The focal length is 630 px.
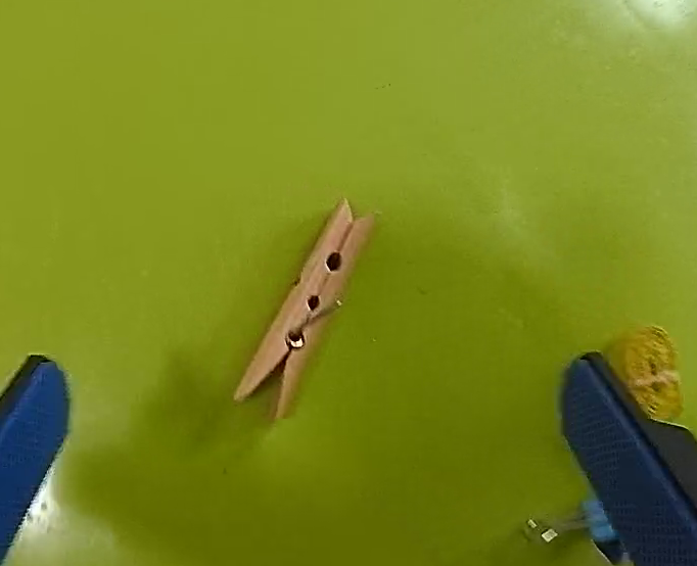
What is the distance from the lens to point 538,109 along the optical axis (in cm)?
18.9

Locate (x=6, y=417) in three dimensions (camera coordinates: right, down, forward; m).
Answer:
(-0.053, 0.023, 0.088)

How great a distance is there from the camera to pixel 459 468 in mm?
166

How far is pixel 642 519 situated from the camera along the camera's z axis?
8.4 cm

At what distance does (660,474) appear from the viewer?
81mm

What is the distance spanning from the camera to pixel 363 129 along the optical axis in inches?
7.13

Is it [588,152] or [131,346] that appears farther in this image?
[588,152]

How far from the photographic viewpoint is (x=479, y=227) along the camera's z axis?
179 mm

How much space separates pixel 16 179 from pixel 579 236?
0.559ft

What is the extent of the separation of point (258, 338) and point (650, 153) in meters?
0.140

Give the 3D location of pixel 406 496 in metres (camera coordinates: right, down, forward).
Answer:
(0.016, 0.058, 0.163)

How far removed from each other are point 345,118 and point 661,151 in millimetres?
109

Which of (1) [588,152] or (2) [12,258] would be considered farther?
(1) [588,152]

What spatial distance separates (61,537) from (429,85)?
0.172 metres

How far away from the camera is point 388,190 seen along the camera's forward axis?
178 mm

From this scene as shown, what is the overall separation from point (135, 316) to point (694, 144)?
19.1 cm

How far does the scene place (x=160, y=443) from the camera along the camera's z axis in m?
0.159

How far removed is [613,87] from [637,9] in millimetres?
41

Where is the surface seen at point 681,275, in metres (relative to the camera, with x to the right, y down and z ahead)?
(0.108, 0.001, 0.184)

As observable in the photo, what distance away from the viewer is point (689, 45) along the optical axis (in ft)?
0.668
